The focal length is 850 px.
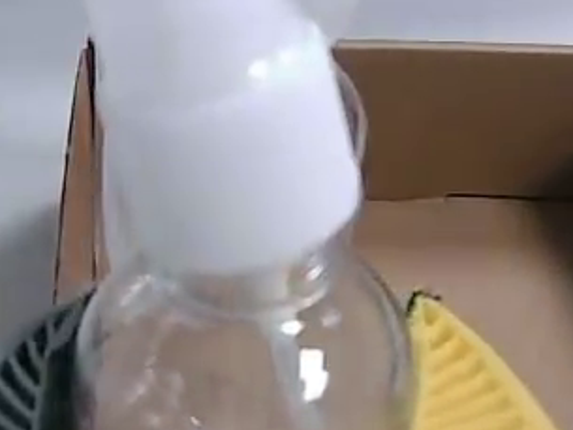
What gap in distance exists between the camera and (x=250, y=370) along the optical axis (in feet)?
0.329

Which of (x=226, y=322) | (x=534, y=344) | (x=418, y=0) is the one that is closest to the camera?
(x=226, y=322)

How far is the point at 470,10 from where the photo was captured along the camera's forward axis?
38.1cm

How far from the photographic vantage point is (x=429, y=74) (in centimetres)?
23.9

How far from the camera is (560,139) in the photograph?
0.857 feet

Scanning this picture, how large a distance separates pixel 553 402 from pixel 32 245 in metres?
0.148

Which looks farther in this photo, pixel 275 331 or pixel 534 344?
pixel 534 344

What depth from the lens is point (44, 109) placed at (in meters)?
0.292

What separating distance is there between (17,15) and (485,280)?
0.685 ft

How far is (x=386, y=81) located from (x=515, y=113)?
4.1 cm

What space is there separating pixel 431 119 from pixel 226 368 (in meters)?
0.165

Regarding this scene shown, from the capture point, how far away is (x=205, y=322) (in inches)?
3.96

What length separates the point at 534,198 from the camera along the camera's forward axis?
28.0cm

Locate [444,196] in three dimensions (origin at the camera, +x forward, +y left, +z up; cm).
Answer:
(27.7, -5.0, 0.6)

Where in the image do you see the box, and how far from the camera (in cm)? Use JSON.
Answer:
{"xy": [525, 117], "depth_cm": 25.4}

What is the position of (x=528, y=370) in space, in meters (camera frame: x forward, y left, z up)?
(0.234, -0.063, -0.041)

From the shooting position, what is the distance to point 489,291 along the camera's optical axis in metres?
0.252

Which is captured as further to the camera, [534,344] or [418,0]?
[418,0]
